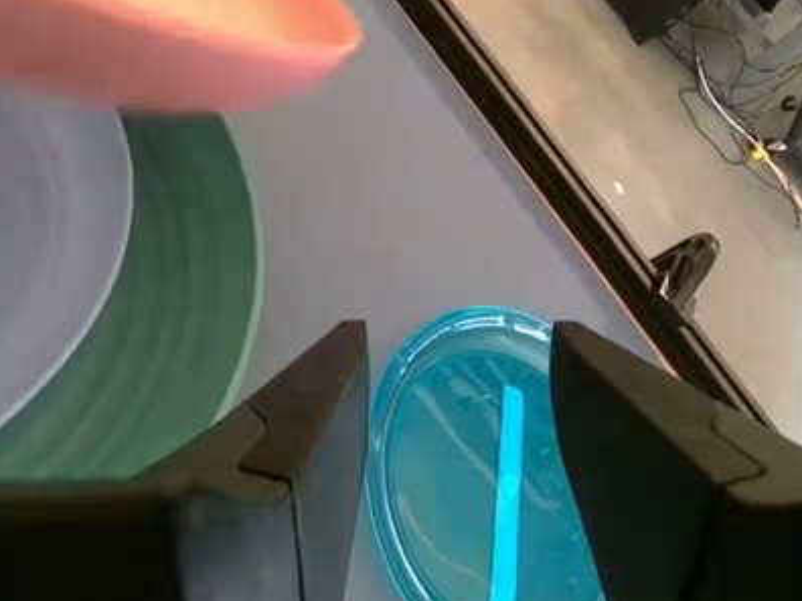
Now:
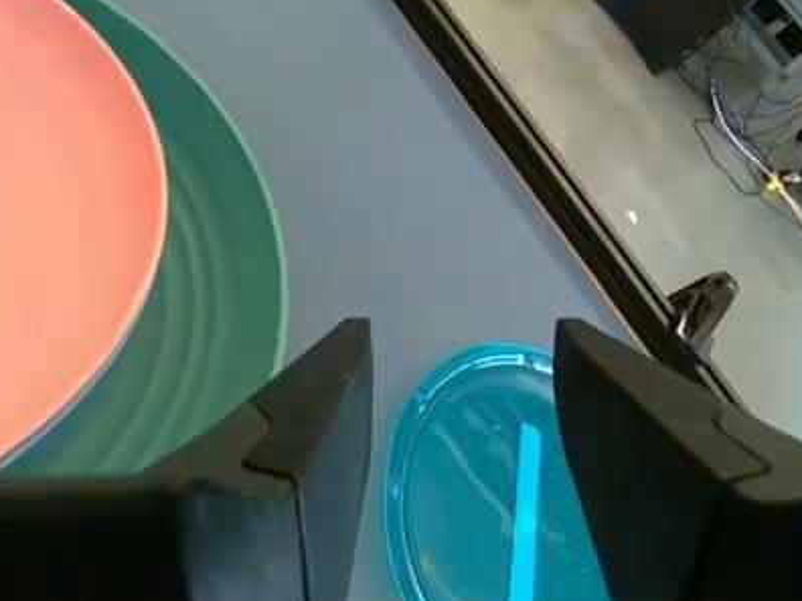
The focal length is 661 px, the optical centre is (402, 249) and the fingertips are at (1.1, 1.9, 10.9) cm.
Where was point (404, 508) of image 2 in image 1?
[385, 459]
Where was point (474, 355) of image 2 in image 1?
[455, 317]
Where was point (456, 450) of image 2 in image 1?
[439, 412]
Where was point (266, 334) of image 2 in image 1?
[240, 303]
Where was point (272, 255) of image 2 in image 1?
[245, 226]
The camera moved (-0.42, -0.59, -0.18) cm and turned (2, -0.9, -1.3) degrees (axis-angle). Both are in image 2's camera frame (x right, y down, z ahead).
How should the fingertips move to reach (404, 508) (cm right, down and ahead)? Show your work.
In image 1: (385, 459)
Lens distortion: small, but the parallax is too slight for a reliable depth
Depth ~ 25.7 cm
Right of the camera = (x - centre x) * depth / focal length = (404 - 402) * 25.7 / 661 = 0.1 cm
Down from the camera = (y - centre y) * depth / focal length = (508 - 249) * 25.7 / 661 = 10.1 cm
Offset = (right, down, depth) - fingertips = (0.1, 10.1, 25.7) - (1.1, 1.9, 10.9) = (-1.0, 8.2, 14.8) cm
Is that point where the fingertips would close? no
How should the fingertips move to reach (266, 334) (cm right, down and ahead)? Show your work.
In image 1: (240, 303)
Lens distortion: small, but the parallax is too slight for a reliable depth
Depth ~ 23.1 cm
Right of the camera = (x - centre x) * depth / focal length = (266 - 402) * 23.1 / 661 = -4.8 cm
Down from the camera = (y - centre y) * depth / focal length = (334 - 249) * 23.1 / 661 = 3.0 cm
Offset = (right, down, depth) - fingertips = (-4.8, 3.0, 23.1) - (1.1, 1.9, 10.9) = (-5.9, 1.1, 12.2) cm
Is that point where the fingertips would close? no
